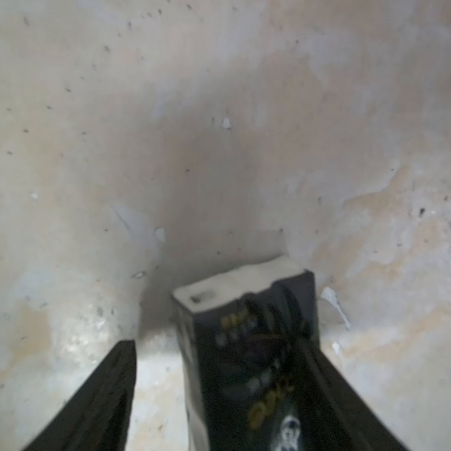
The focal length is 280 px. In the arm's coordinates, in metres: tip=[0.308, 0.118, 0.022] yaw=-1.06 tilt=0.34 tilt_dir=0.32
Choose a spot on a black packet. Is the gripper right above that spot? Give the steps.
Black packet: pixel (243, 312)
Spot straight below the gripper: (204, 357)
Gap right in the image ~ 0.011 m
Gap up in the image ~ 0.021 m
Image right, in the arm's axes = (cos(yaw), sin(yaw)) = (cos(-1.06), sin(-1.06)) = (0.489, -0.872)
Image up, in the arm's axes = (-sin(yaw), cos(yaw)) = (0.872, 0.489)
Move = gap right * image right + gap up * image up = 0.011 * (0.489, -0.872) + 0.021 * (0.872, 0.489) = (0.024, 0.001) m
Target = tip + move = (0.308, 0.118) + (0.024, 0.001) = (0.332, 0.119) m
Distance to move = sqrt(0.024**2 + 0.001**2) = 0.024 m
Lined up (within 0.02 m)? 0.024 >= 0.02, so no
